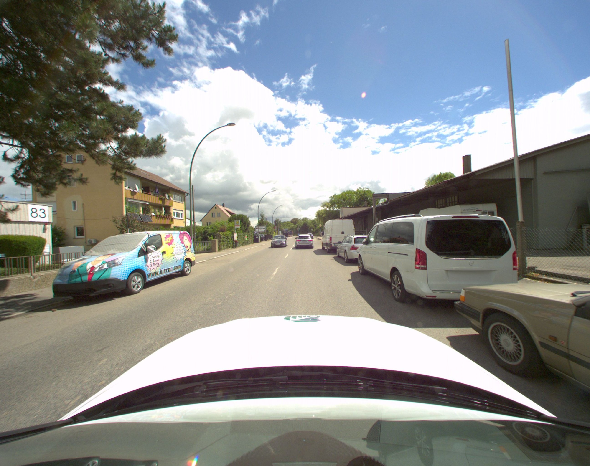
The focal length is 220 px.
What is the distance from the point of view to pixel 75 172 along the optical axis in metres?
7.02

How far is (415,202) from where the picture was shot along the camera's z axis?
78.4ft

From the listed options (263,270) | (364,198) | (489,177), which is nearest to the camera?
(263,270)

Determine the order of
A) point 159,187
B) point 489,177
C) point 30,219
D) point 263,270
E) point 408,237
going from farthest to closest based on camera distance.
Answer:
point 159,187, point 30,219, point 489,177, point 263,270, point 408,237

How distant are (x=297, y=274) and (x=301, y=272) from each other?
53 cm

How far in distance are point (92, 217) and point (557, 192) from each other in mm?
38911

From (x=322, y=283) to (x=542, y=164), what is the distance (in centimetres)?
1435

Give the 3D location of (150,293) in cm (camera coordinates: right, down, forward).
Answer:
(-414, 169, 616)

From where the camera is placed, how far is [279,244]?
25586mm

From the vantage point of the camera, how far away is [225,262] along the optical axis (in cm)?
1270

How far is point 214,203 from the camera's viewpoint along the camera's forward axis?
6740 centimetres

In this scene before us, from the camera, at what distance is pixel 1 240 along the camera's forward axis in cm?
1372

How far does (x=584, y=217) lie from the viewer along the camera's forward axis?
1180 cm

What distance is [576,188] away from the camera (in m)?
11.8

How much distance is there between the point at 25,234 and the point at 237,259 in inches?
600

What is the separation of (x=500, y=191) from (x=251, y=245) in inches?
1059

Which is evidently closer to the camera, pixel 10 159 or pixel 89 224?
pixel 10 159

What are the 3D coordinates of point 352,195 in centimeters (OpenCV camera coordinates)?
(1783, -1193, 7347)

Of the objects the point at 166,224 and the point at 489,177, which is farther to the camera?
the point at 166,224

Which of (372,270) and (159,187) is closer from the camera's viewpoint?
(372,270)

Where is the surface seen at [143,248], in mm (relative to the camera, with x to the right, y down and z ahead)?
(-4784, 521, 6783)

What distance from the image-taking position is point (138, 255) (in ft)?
21.5

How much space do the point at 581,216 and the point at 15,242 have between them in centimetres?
3314
